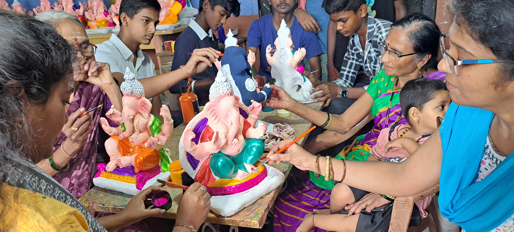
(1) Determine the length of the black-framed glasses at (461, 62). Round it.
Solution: 13cm
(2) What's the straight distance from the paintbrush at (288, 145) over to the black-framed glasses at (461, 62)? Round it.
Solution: 48cm
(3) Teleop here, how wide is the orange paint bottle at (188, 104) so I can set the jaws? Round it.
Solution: 7cm
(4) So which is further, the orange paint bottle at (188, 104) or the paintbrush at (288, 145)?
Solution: the orange paint bottle
